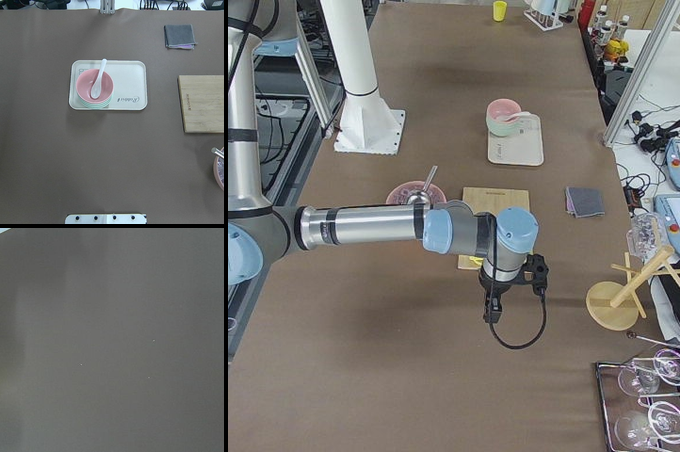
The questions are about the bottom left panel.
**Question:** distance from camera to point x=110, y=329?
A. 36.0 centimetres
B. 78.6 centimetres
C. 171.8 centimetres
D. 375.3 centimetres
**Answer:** A. 36.0 centimetres

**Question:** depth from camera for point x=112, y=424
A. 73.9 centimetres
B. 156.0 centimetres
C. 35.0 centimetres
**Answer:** C. 35.0 centimetres

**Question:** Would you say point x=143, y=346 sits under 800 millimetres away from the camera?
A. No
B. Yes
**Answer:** B. Yes

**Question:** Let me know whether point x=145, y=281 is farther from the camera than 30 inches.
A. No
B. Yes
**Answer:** A. No

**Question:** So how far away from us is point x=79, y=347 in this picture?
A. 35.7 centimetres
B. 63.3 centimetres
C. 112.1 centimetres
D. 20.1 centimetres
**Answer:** A. 35.7 centimetres

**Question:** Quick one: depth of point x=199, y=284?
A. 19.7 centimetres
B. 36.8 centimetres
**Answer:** B. 36.8 centimetres

